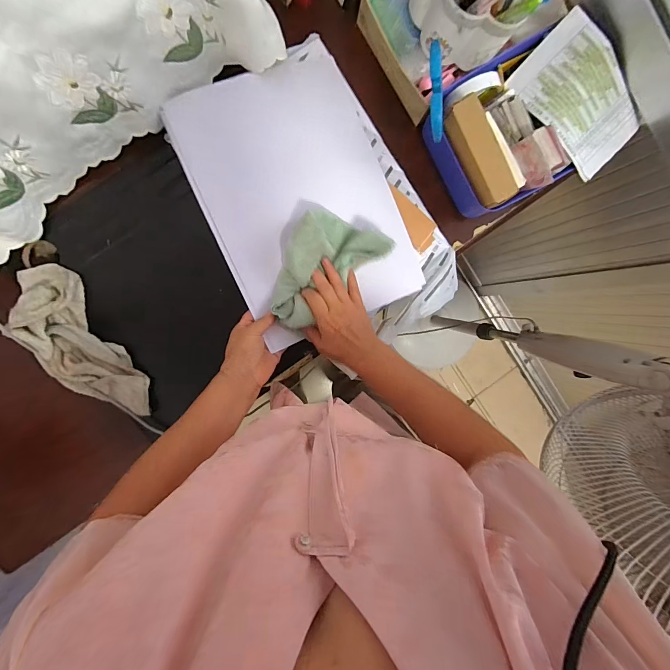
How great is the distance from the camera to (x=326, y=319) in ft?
1.574

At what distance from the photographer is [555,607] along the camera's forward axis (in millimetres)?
179

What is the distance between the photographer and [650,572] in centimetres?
33.4

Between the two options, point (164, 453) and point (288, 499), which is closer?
point (288, 499)

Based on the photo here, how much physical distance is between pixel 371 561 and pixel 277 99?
59.0cm

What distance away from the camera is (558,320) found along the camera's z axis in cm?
112.6

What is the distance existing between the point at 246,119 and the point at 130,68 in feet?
0.475

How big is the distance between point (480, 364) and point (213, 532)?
51.94 inches

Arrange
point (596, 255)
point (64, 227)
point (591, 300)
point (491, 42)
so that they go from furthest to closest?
point (591, 300) → point (596, 255) → point (64, 227) → point (491, 42)

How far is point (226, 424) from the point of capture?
1.370 feet

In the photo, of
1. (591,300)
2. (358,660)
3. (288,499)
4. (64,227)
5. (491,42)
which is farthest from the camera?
(591,300)

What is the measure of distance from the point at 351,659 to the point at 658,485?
0.442 meters

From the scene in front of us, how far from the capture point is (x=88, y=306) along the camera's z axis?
543 millimetres

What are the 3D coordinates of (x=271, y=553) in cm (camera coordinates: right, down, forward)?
(-3.8, 13.4, 21.1)

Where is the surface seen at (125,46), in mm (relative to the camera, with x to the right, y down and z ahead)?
(-247, -339, 423)

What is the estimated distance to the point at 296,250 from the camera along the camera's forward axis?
0.473 metres

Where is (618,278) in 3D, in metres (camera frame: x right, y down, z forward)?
(0.737, -0.144, 0.884)

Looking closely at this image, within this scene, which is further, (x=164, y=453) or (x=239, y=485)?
(x=164, y=453)

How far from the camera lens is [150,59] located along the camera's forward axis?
447 millimetres

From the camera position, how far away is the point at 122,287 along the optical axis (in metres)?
0.549

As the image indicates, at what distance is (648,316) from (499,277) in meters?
0.435

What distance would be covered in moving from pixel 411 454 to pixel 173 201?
499 millimetres
